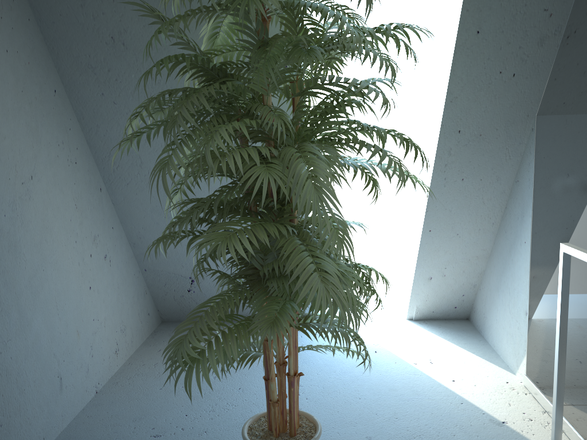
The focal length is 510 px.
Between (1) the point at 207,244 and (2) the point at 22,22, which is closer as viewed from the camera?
(1) the point at 207,244

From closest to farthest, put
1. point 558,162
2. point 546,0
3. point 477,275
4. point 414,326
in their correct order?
1. point 546,0
2. point 558,162
3. point 477,275
4. point 414,326

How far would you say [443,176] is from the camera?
2.70 m

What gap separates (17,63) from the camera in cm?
202

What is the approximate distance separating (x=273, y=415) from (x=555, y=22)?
6.29 feet

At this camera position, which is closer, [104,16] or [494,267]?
[104,16]

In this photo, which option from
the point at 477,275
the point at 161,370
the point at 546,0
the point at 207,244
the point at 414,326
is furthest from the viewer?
the point at 414,326

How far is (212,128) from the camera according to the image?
1491mm

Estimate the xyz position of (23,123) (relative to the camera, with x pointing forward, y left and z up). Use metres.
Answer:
(2.05, 1.09, 0.39)

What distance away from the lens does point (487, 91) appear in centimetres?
234

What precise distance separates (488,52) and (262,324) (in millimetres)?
1607

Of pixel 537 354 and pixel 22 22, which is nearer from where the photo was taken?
pixel 22 22

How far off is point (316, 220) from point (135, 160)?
61.4 inches

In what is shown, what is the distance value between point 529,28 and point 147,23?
1.61 m

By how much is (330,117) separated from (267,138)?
20 centimetres

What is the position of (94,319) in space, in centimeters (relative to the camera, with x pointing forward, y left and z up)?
(266, 104, -52)

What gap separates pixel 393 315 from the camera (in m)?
3.71

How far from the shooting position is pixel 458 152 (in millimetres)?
2586

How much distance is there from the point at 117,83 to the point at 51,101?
0.29 m

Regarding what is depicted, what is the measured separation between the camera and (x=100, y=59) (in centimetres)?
228

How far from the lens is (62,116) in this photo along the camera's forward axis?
2.36 m

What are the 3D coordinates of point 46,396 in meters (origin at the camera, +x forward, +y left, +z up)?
(2.18, 1.06, -0.76)

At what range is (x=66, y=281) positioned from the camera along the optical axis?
237 centimetres
